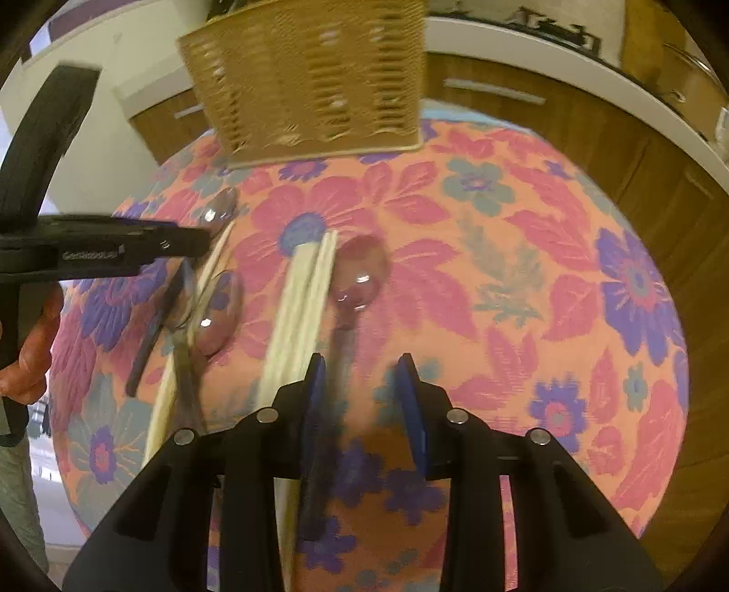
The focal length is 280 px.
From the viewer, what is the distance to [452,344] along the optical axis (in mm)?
133

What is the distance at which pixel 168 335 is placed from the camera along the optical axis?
0.148m

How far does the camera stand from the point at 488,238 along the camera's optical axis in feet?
0.533

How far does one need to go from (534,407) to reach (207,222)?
23.7 centimetres

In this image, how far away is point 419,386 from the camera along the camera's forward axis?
90 mm

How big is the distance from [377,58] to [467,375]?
0.207 metres

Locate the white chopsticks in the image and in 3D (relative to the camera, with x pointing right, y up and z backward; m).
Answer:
(300, 291), at (-0.034, 0.002, -0.149)

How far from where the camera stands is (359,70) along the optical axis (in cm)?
15.0

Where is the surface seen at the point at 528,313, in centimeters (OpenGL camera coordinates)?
(9.2, -1.0, -13.6)

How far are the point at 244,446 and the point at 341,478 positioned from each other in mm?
66

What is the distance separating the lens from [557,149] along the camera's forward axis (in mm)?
322

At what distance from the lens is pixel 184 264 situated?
0.557ft

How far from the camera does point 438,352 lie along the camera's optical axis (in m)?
0.132

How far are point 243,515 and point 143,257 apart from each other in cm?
13.1

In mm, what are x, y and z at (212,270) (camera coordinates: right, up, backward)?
(-101, 17, -167)

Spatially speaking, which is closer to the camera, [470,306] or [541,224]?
[470,306]

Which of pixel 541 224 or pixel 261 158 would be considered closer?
pixel 541 224

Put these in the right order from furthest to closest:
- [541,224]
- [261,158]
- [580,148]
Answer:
[580,148]
[261,158]
[541,224]

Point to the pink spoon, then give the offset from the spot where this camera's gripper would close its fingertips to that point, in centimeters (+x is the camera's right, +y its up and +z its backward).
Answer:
(359,273), offset (-0.3, 4.9, -2.8)
